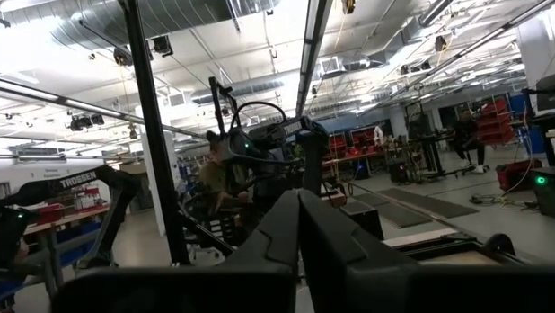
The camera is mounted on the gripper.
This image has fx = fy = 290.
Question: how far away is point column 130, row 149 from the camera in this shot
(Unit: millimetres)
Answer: I'd estimate 5408mm.

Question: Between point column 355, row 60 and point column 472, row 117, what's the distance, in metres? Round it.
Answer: Approximately 2.38m.

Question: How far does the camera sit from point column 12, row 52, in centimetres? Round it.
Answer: It's 269cm away.

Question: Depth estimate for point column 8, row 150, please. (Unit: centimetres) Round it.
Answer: I'd estimate 480cm.

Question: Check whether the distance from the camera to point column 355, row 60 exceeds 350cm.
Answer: Yes

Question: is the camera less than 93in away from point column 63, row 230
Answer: No

